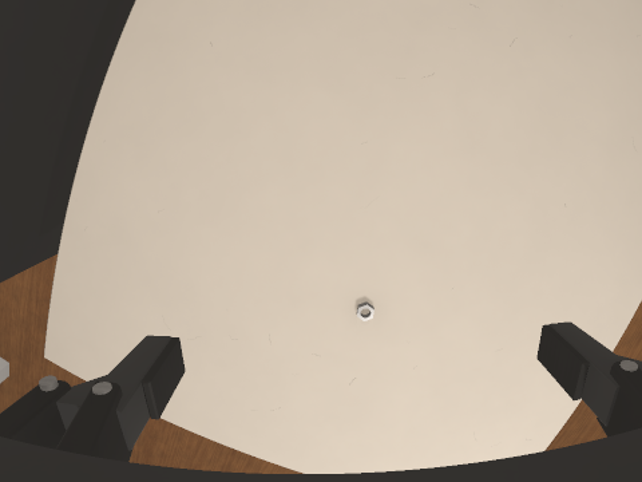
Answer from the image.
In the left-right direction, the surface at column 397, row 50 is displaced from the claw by 56 millimeters right.
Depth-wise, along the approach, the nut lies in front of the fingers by 294 millimeters.
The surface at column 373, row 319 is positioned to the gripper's right.
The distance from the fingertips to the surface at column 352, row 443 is 418 millimeters.
